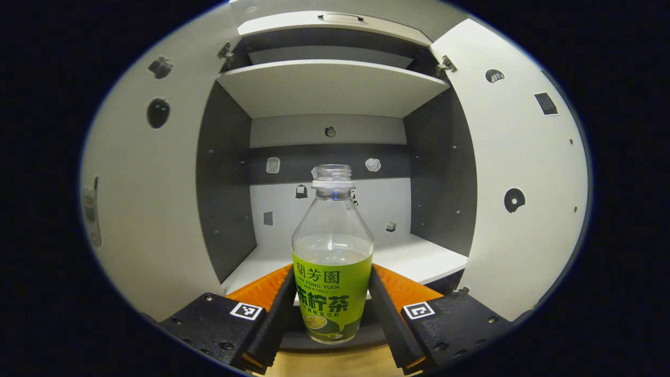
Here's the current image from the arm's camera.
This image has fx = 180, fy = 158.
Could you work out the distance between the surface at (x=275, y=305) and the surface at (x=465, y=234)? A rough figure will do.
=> The distance from the surface at (x=275, y=305) to the surface at (x=465, y=234) is 14 inches.
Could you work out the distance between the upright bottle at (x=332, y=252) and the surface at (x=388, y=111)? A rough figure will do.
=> The distance from the upright bottle at (x=332, y=252) to the surface at (x=388, y=111) is 20 inches.
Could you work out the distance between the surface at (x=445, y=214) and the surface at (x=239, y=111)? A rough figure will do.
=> The distance from the surface at (x=445, y=214) to the surface at (x=239, y=111) is 23 inches.
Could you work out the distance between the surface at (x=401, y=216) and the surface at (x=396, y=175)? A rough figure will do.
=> The distance from the surface at (x=401, y=216) to the surface at (x=396, y=175) is 6 inches.
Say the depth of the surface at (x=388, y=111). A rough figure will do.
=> The range from the camera to the surface at (x=388, y=111) is 18 inches.
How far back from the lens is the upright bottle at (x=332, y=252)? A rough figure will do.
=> The upright bottle at (x=332, y=252) lies at roughly 4 inches from the camera.
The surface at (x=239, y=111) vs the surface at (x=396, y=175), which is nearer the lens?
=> Between the surface at (x=396, y=175) and the surface at (x=239, y=111), the nearer to the camera turns out to be the surface at (x=239, y=111).
